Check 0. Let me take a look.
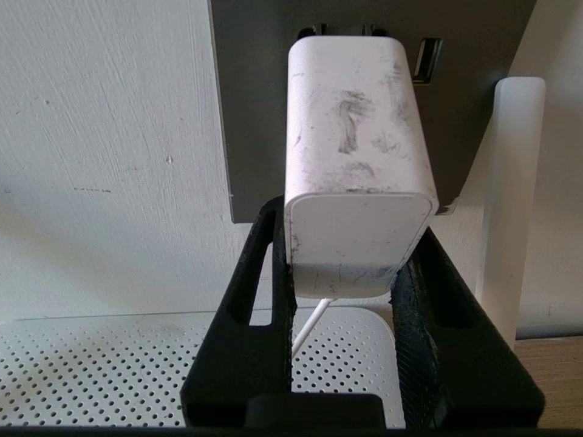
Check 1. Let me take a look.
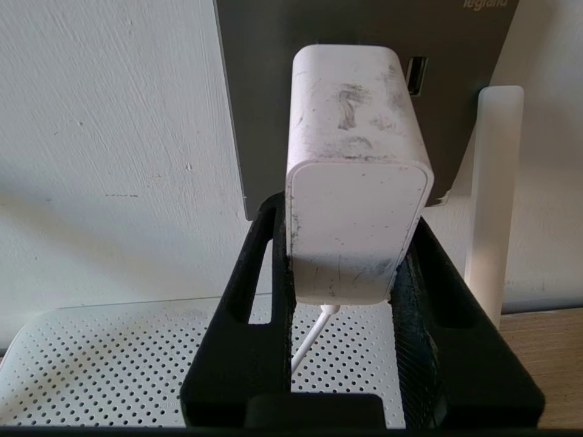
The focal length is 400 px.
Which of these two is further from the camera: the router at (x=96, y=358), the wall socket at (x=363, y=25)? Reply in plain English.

The router is deeper.

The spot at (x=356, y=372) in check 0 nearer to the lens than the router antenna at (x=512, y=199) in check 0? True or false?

False.

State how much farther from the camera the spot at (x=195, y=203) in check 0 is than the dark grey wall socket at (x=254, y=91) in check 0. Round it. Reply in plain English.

My estimate is 4 cm.

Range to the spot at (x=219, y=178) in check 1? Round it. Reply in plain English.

Its depth is about 17 cm.

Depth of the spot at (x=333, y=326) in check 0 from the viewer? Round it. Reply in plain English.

The depth is 20 cm.

